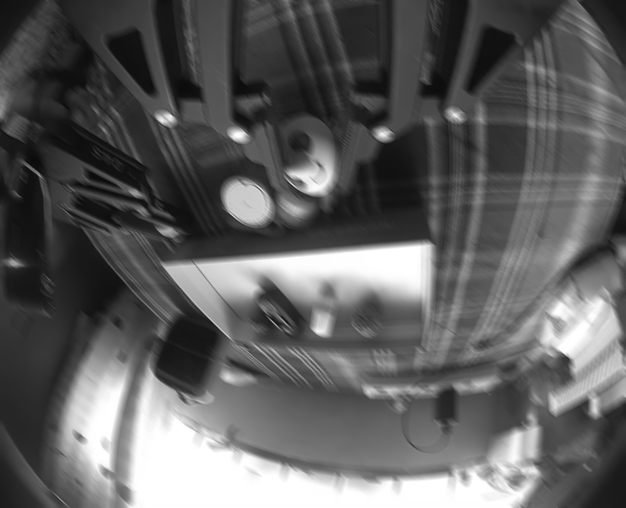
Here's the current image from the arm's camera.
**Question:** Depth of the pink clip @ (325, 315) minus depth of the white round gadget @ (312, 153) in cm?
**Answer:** 11.2

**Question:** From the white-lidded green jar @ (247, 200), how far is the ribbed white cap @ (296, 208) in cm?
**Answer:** 3.0

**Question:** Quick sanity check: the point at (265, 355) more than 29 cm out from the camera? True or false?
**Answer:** true

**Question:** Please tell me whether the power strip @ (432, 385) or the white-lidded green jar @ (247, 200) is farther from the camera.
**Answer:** power strip

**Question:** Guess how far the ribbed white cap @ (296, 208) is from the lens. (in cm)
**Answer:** 14.3

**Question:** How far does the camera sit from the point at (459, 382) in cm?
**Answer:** 30.4

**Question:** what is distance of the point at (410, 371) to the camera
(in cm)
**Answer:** 33.7

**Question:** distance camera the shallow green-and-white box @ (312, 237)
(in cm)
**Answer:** 15.9

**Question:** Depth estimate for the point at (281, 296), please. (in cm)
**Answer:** 24.6

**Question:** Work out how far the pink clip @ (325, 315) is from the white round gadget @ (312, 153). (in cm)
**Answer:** 15.8

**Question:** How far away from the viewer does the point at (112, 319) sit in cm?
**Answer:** 66.7

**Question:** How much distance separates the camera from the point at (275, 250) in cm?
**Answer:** 16.2

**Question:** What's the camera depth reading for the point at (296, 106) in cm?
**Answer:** 12.7

